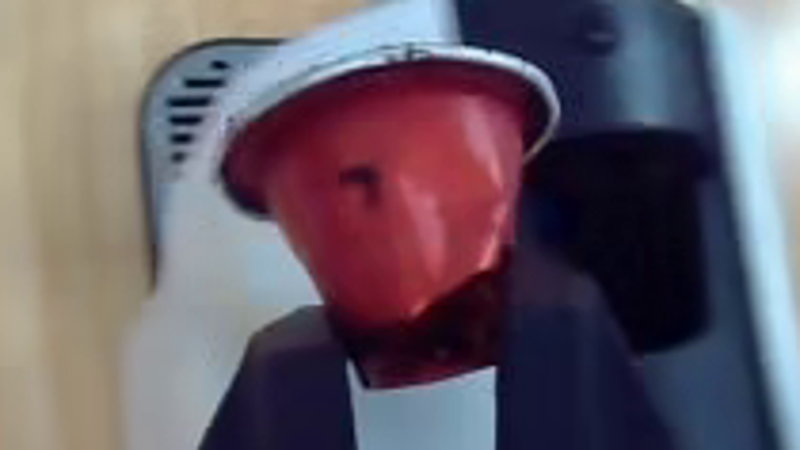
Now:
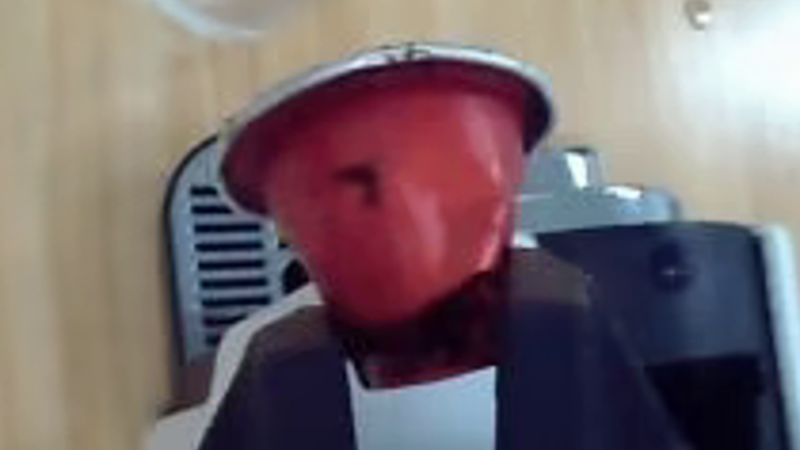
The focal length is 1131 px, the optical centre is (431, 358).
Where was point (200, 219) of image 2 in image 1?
[176, 129]
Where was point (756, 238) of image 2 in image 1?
[690, 15]
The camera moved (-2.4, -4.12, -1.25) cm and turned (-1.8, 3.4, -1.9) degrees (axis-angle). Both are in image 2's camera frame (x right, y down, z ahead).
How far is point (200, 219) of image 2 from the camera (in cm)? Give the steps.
Match in image 1: (176, 129)
Lens distortion: small
With the camera's turn undone = (176, 129) rotated by (1.8, -3.4, 1.9) degrees = (111, 78)
Parallax in y = 78 - 219 = -141 px
Pixels from centre = 78 - 358 = -280 px
Depth = (focal length · move down - pixels from centre · move ahead) / parallax = (1131 · (-4.12) - (-280) · (-1.25)) / (-141) = (-4659.72 - 350) / (-141) = -5009.72 / (-141) = 35.5 cm
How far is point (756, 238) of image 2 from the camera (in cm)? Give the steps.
Match in image 1: (690, 15)
Lens distortion: small
With the camera's turn undone = (690, 15) rotated by (1.8, -3.4, 1.9) degrees = (634, -12)
Parallax in y = -12 - 238 = -250 px
Pixels from centre = -12 - 358 = -370 px
Depth = (focal length · move down - pixels from centre · move ahead) / parallax = (1131 · (-4.12) - (-370) · (-1.25)) / (-250) = (-4659.72 - 462.5) / (-250) = -5122.22 / (-250) = 20.5 cm
